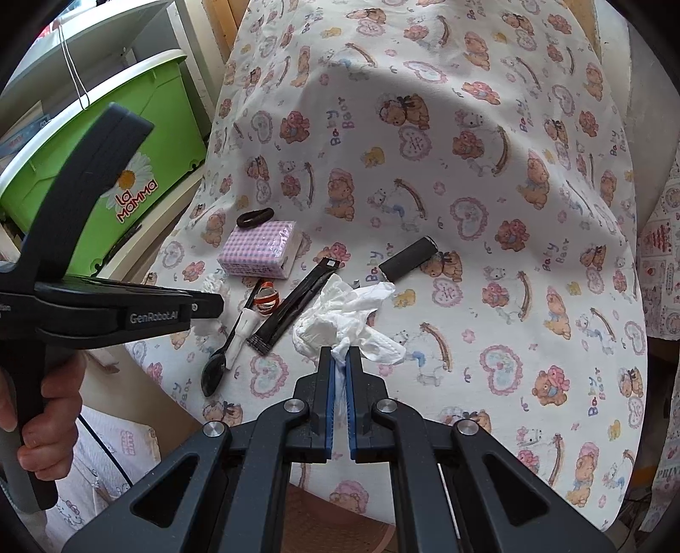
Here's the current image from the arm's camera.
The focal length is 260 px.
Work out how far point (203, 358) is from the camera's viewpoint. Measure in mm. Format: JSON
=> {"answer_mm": 200}
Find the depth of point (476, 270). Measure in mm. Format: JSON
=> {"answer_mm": 198}
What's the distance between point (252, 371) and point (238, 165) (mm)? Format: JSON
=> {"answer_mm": 217}
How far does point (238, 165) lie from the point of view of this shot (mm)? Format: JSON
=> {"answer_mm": 255}
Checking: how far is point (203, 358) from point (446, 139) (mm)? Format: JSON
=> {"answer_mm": 264}
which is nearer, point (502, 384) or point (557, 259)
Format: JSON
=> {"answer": "point (502, 384)"}
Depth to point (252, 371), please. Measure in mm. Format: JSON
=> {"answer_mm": 186}
